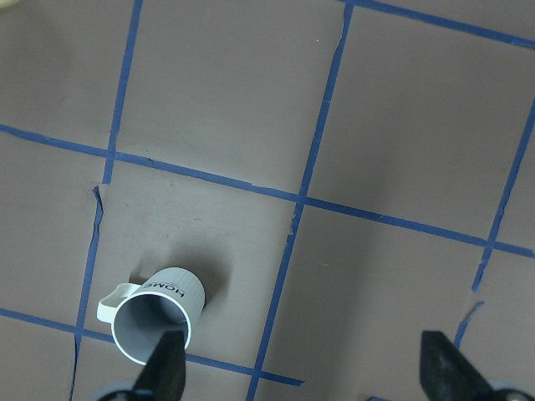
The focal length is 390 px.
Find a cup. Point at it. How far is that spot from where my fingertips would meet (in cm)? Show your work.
Where the fingertips would meet: at (299, 341), depth ≈ 16.0 cm
Cup: at (140, 312), depth ≈ 46.8 cm
Ahead = object depth - fingertip depth = 46.8 - 16.0 = 30.8 cm
Right of the fingertips ≈ -16.9 cm
Down from the fingertips ≈ 7.6 cm
Total distance = √(ahead² + right² + down²) = √(30.8² + (-16.9)² + 7.6²) = 35.9 cm
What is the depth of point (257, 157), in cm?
47.9
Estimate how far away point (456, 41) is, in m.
0.454
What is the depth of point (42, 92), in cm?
47.5
